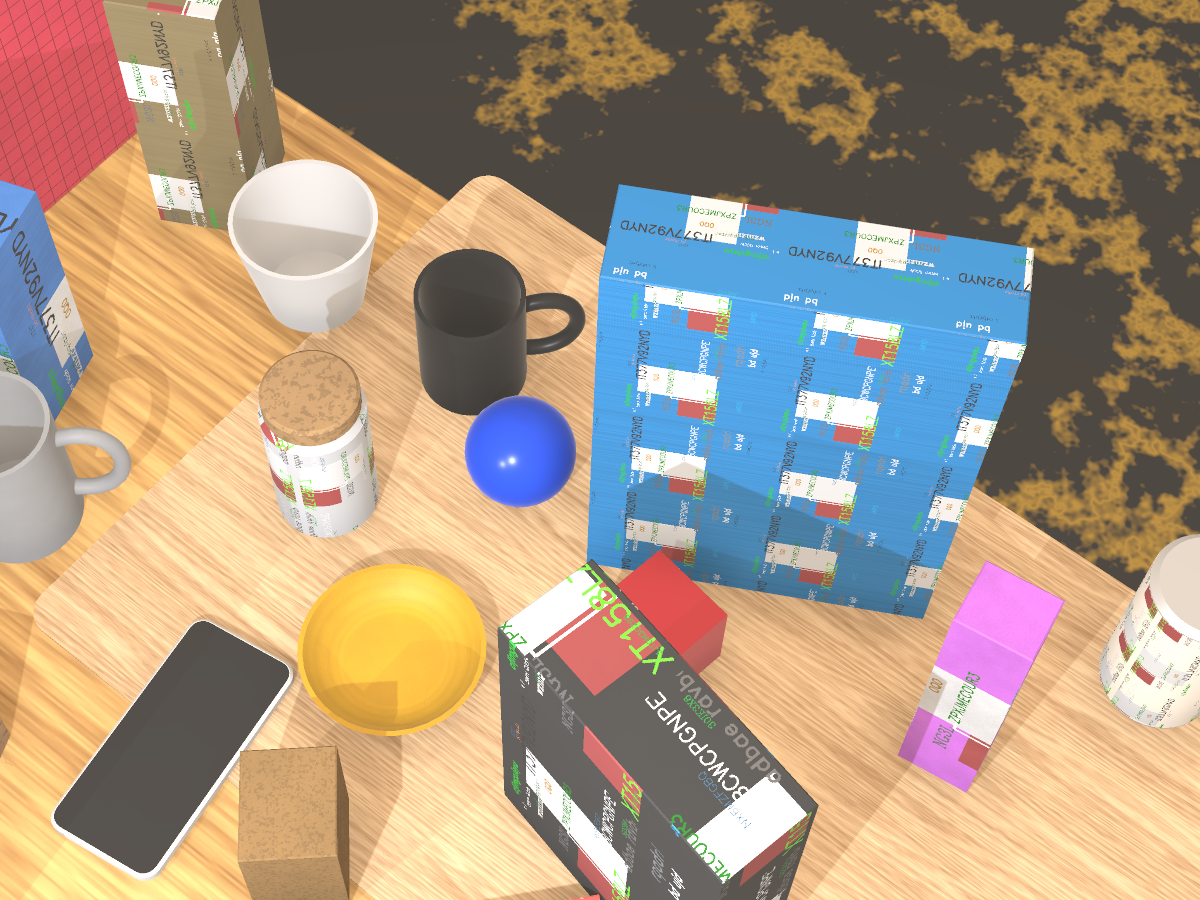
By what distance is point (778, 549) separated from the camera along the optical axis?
115.9 cm

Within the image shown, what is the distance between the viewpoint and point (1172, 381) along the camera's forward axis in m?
2.035

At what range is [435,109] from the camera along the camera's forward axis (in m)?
2.186

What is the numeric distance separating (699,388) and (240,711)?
13.21 inches

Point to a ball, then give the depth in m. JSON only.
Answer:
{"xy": [520, 451], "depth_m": 1.181}

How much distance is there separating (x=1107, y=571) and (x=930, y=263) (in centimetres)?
103.2

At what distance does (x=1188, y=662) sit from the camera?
3.582ft

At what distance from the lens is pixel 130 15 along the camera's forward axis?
1163 mm

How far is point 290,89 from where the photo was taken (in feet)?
7.199

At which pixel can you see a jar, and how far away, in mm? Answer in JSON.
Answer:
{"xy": [318, 443], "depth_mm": 1123}

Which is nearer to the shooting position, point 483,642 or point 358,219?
point 483,642

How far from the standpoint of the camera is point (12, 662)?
117.6 centimetres

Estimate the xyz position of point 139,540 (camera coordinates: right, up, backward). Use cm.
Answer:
(-27.5, -5.4, -121.6)

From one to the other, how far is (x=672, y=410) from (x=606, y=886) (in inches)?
9.95

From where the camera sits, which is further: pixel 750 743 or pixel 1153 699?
pixel 1153 699

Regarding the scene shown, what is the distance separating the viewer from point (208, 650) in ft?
3.846

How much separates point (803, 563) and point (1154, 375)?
98.4 cm

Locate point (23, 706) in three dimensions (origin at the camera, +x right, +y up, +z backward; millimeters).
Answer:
(-329, -146, -1162)
